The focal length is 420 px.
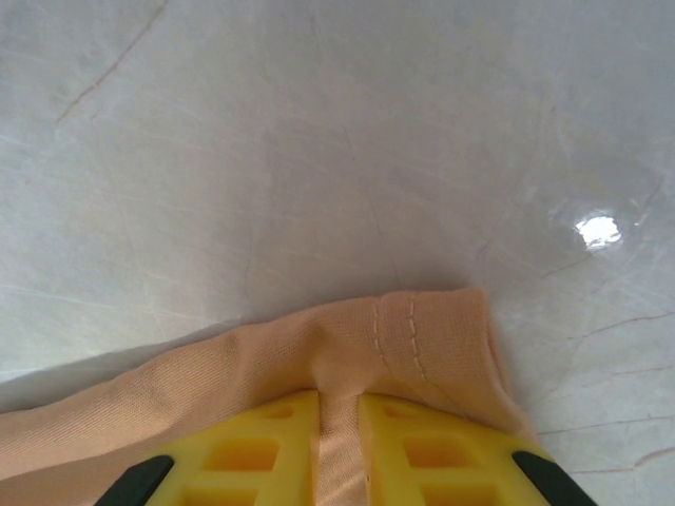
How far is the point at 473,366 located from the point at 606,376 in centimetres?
3.0

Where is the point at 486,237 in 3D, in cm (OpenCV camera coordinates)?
(2.6, -0.3, 6.9)

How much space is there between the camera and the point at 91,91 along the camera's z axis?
6.5cm

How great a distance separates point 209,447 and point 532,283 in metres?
0.06

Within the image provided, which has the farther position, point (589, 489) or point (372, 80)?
point (589, 489)

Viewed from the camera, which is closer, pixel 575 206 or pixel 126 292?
pixel 575 206

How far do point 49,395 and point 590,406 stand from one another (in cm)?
12.8

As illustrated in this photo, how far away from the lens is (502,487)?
55 mm

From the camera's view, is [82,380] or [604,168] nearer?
[604,168]

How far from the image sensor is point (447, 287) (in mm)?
74

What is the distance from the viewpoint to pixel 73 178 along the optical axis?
7.3 cm

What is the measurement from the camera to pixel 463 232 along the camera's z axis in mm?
69

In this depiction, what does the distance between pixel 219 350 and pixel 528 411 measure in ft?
0.22

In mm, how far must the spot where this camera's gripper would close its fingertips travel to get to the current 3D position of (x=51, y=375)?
72

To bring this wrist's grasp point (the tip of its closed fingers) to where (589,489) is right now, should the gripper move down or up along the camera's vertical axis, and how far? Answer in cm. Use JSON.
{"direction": "down", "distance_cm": 2.1}

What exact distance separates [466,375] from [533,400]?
0.02 meters

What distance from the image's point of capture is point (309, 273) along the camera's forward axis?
7.7cm

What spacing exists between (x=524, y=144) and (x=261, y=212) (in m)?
0.04

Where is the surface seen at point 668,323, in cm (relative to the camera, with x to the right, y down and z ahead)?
(5.9, 1.2, 7.2)

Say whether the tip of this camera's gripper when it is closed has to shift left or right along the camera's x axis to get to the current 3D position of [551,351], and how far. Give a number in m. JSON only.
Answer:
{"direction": "right", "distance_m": 0.040}

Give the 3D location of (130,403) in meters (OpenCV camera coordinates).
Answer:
(-0.046, 0.034, 0.094)

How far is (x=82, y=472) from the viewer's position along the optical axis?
10.9cm

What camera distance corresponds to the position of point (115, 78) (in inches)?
2.48

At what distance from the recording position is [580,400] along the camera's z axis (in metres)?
0.08

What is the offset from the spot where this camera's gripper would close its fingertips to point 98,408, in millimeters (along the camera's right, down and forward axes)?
(-56, 1, 3)
